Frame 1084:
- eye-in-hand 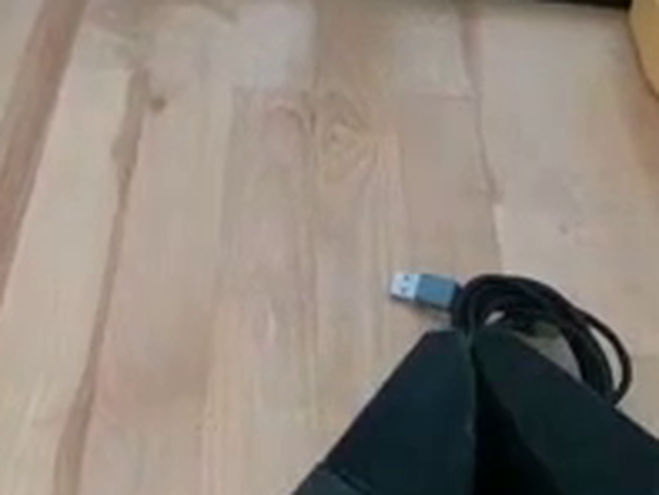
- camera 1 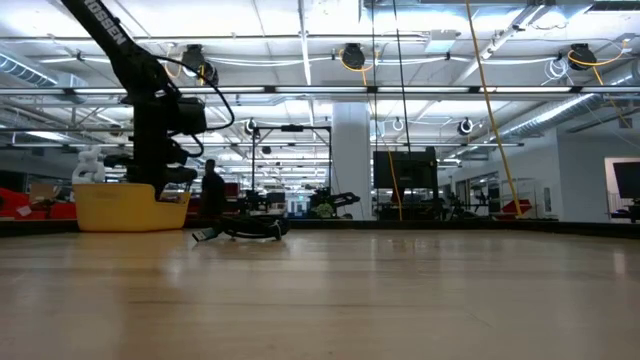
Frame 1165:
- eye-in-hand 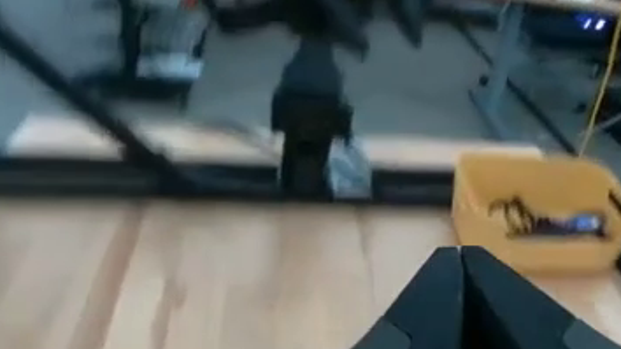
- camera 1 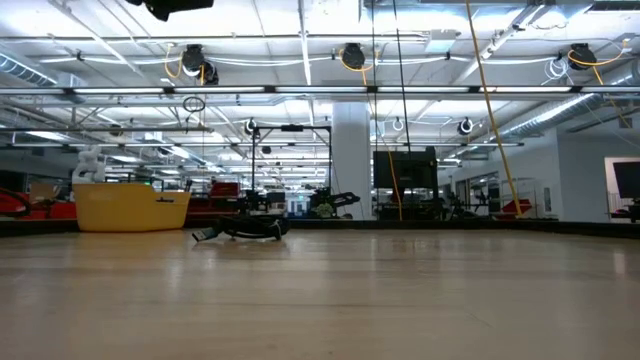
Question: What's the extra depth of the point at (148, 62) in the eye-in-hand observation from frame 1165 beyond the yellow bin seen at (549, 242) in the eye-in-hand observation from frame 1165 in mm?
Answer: 2158mm

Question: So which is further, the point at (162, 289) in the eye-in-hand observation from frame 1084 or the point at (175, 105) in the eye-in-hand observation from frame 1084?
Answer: The point at (175, 105) in the eye-in-hand observation from frame 1084

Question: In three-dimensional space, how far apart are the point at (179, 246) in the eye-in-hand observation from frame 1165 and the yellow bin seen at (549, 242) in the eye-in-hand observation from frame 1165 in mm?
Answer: 385mm

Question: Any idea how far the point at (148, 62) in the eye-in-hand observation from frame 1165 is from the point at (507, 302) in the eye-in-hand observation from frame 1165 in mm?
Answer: 2808mm

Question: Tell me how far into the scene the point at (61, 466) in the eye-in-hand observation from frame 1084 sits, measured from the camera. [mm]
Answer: 425mm

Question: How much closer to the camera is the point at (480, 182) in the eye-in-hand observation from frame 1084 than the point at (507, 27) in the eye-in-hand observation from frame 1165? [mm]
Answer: 2199mm

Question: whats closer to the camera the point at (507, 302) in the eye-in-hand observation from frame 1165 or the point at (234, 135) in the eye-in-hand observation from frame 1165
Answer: The point at (507, 302) in the eye-in-hand observation from frame 1165

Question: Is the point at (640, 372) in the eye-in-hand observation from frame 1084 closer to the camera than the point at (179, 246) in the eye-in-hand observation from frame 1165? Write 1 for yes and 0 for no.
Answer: 1

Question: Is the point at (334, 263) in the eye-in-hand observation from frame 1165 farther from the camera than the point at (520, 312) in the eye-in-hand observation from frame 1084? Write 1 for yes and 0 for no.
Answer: 1

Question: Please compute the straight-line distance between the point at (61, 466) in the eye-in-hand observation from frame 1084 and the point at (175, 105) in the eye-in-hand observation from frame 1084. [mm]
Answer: 231mm

